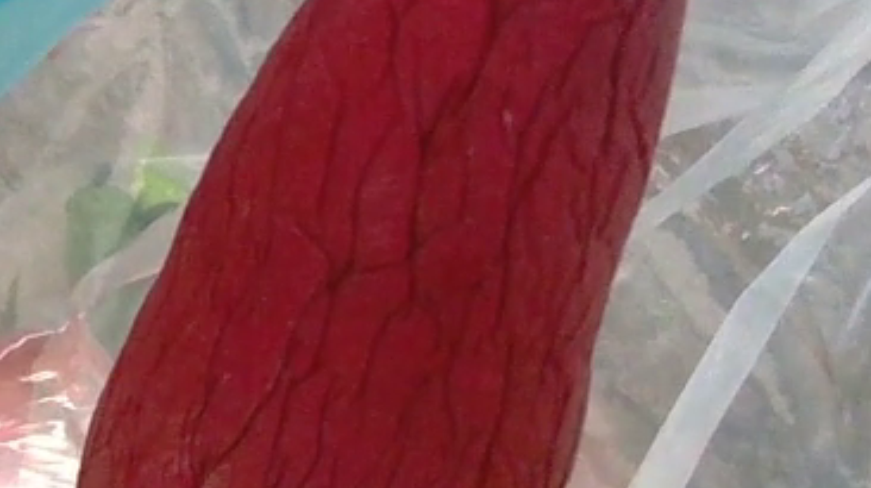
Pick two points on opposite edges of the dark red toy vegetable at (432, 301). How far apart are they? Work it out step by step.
Actual size ≈ 3.1 cm
Edge pixels: (175, 246), (594, 336)
Size in pixels = √((594 − 175)² + (336 − 246)²) = 429 px
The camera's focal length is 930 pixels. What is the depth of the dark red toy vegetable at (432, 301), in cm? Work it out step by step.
Distance from the camera = focal length × actual size / size in pixels = 930 × 3.1 / 429 = 6.7 cm
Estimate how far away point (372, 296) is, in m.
0.06
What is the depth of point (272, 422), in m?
0.06
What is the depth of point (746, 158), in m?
0.30
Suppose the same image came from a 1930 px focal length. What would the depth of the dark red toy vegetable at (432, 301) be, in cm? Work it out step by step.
Distance from the camera = focal length × actual size / size in pixels = 1930 × 3.1 / 429 = 13.9 cm
